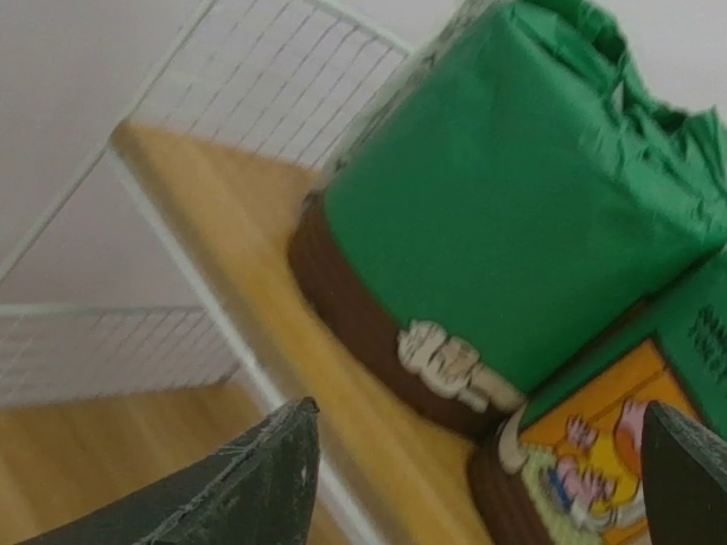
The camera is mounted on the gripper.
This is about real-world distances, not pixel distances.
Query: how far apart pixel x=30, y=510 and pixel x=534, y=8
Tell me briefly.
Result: About 282 mm.
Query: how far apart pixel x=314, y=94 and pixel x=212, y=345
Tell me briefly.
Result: About 159 mm.
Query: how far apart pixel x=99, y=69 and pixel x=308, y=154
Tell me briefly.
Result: About 124 mm.
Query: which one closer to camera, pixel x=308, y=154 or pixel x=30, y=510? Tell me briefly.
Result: Pixel x=30, y=510.
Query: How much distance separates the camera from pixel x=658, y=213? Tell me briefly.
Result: About 215 mm.
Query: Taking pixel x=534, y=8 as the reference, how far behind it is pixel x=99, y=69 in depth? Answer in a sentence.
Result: Pixel x=99, y=69 sits 209 mm further back.
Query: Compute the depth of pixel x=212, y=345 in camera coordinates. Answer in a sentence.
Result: Its depth is about 446 mm.
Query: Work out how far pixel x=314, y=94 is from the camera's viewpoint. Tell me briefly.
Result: Looks like 473 mm.
